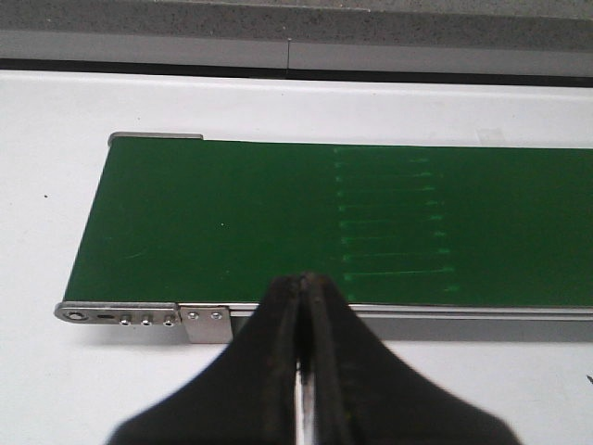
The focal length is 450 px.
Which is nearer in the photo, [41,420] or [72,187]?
[41,420]

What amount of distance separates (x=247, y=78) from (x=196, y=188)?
22.9 cm

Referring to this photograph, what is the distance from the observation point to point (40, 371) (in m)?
0.34

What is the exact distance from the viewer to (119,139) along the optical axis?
15.22 inches

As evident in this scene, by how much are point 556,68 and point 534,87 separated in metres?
0.03

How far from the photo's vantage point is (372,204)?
0.36m

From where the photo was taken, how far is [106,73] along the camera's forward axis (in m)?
0.53

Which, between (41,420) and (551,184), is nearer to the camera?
(41,420)

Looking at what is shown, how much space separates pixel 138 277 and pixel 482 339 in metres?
0.27

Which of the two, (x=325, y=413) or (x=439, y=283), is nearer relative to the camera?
(x=325, y=413)

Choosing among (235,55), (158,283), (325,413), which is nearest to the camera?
(325,413)

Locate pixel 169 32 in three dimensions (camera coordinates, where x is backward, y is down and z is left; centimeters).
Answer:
(-49.2, -18.2, 13.8)

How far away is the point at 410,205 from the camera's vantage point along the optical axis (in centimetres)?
36.2

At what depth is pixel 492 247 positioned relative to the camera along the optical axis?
34.2 cm

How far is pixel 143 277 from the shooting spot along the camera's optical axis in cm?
31.5

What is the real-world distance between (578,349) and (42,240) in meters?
0.46

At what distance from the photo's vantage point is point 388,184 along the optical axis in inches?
14.69

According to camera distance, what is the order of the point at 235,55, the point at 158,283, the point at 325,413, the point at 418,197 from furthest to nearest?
the point at 235,55
the point at 418,197
the point at 158,283
the point at 325,413

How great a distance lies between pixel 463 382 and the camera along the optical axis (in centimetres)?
35.3

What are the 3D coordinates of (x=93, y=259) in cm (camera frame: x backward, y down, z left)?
(-32.3, 4.0, 14.4)

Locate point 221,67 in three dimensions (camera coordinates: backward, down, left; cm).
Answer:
(-54.1, -16.0, 9.0)

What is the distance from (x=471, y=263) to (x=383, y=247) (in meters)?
0.06

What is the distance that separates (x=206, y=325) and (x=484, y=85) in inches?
17.08
